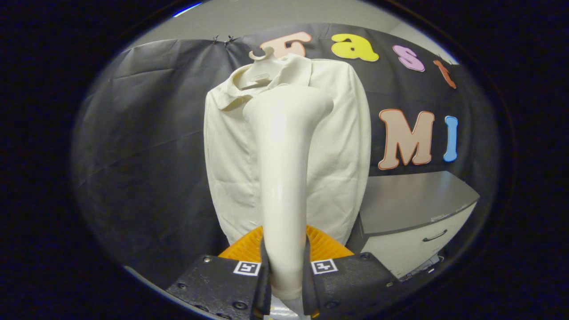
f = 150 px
In this image, the depth of the cream shirt at column 338, row 146 is roughly 22.2 centimeters.
The 3D distance between pixel column 342, row 174 and the cream shirt at column 338, row 146 comes to 5.4 centimeters.
From the look of it, the collar at column 249, row 89 is 24.7 centimeters from the camera.
Measured from the camera, pixel column 342, row 174 is 23.1 centimeters away.
The distance between the lens and pixel column 271, row 235 is 8.8 centimeters.
From the viewpoint, pixel column 379, row 155 is farther than pixel column 374, row 213 by approximately 24.9 centimeters.
